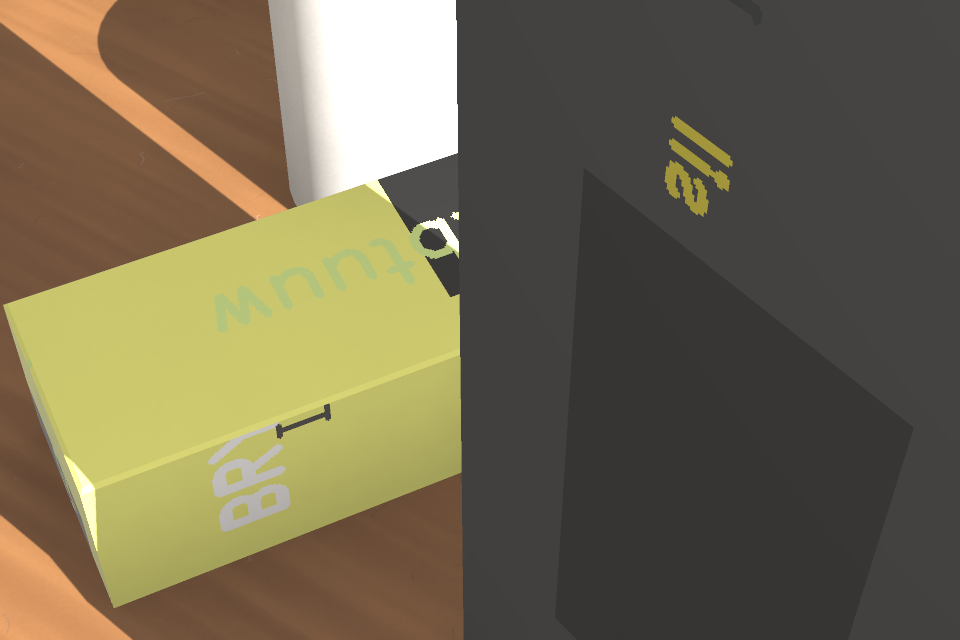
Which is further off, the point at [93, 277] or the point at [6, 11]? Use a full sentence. Between the point at [93, 277] and the point at [6, 11], the one lying at greater depth is the point at [6, 11].
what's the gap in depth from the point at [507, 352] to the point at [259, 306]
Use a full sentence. The depth of the point at [259, 306] minus the depth of the point at [507, 352] comes out to 3.8 inches.
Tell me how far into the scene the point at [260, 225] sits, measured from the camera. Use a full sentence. The depth at the point at [260, 225] is 13.6 inches.
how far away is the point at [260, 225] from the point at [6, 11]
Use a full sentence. The straight-line distance between the point at [6, 11] and the point at [260, 225] is 5.5 inches.
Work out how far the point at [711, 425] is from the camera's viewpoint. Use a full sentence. Looking through the camera, the point at [711, 425] is about 7.9 inches away.
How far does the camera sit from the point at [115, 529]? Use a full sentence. From the lens, the point at [115, 529] is about 12.4 inches away.
